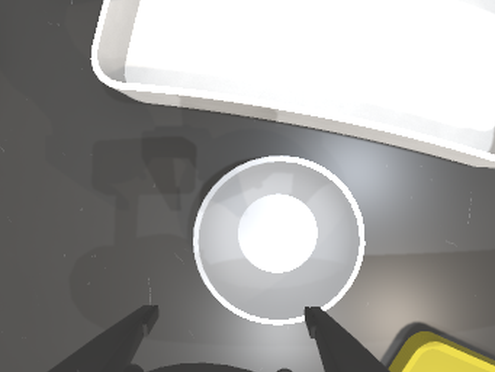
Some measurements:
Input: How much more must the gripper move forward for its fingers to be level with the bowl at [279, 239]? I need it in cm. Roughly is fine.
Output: Estimated 8 centimetres.
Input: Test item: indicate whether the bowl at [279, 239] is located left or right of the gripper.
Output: From what I can see, right.
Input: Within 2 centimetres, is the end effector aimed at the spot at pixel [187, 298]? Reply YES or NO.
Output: NO
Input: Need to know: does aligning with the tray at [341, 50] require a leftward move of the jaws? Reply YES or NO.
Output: NO
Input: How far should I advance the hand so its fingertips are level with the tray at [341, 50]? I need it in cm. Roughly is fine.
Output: Approx. 8 centimetres.
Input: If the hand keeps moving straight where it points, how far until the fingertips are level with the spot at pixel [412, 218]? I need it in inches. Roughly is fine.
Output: That'd be 3 inches.
